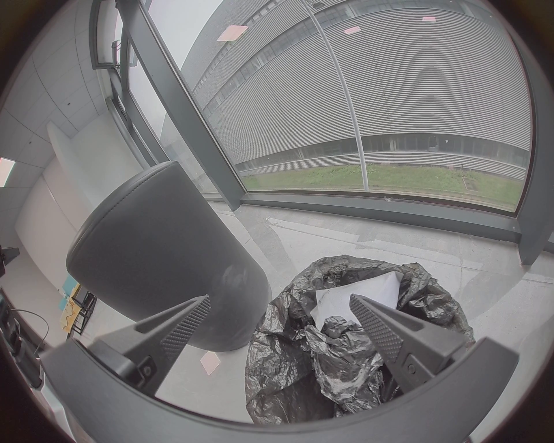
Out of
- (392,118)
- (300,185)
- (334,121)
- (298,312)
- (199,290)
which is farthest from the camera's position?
(300,185)

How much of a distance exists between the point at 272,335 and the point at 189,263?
0.15 m

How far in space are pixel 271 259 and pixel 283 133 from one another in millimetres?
505

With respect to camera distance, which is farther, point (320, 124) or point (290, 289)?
point (320, 124)

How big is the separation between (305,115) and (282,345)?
23.71 inches

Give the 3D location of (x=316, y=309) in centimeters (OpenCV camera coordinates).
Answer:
(4.5, 9.6, 15.1)

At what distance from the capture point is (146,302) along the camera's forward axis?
163mm

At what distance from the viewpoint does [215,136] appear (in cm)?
81.7

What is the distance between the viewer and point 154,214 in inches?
6.58

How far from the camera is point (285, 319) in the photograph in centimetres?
15.5

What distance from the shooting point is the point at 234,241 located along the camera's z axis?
32.1 cm

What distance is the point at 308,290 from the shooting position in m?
0.17

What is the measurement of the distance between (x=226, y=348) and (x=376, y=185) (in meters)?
0.69

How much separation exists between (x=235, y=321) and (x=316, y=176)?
589 millimetres

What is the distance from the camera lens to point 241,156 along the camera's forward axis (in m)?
0.82

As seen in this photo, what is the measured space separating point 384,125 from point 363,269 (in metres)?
0.42

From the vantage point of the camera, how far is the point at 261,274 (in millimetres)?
395

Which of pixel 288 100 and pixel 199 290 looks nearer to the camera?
pixel 199 290

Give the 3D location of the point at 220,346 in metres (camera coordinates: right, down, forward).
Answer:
(-0.136, 0.303, 0.289)

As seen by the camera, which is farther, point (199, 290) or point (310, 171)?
point (310, 171)

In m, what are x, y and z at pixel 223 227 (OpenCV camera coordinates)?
(-0.109, 0.011, 0.303)

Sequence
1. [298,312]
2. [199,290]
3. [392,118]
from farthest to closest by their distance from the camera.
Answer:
[392,118] → [199,290] → [298,312]

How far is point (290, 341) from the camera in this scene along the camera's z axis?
0.14 meters
